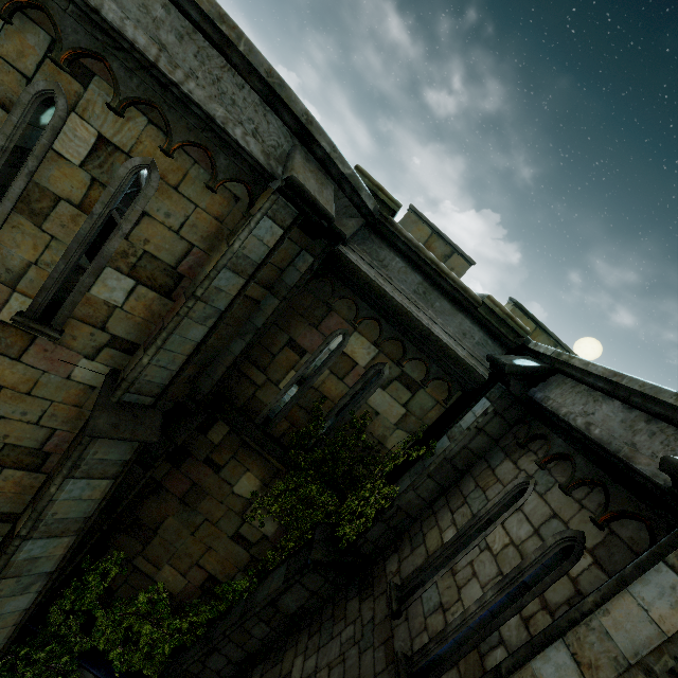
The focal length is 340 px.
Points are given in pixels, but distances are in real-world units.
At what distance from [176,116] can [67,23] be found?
1.13 m

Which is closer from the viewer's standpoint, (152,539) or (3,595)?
(3,595)

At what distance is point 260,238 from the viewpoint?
15.3ft

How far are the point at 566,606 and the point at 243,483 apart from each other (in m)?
5.42

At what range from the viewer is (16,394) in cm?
463

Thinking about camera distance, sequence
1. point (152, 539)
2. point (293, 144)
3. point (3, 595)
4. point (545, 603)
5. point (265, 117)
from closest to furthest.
1. point (545, 603)
2. point (265, 117)
3. point (293, 144)
4. point (3, 595)
5. point (152, 539)

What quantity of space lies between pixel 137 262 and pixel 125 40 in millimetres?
2285

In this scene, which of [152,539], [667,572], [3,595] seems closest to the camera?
[667,572]

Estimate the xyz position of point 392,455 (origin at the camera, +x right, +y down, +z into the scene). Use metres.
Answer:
(0.98, 2.11, 6.18)

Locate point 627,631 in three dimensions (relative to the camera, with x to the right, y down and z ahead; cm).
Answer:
(193, 196, 227)

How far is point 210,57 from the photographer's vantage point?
11.6 ft

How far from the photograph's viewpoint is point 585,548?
10.8ft

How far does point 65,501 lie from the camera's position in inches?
202

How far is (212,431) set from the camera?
6.63 meters

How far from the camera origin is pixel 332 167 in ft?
15.0

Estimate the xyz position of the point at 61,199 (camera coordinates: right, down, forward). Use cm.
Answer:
(-317, -160, 388)

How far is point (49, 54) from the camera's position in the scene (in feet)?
11.0

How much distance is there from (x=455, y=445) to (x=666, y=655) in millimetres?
3404

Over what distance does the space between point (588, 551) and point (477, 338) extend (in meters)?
3.44

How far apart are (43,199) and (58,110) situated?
96 cm

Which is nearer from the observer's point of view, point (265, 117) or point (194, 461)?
point (265, 117)

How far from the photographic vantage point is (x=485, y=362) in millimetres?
6047

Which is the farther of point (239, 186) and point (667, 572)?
point (239, 186)
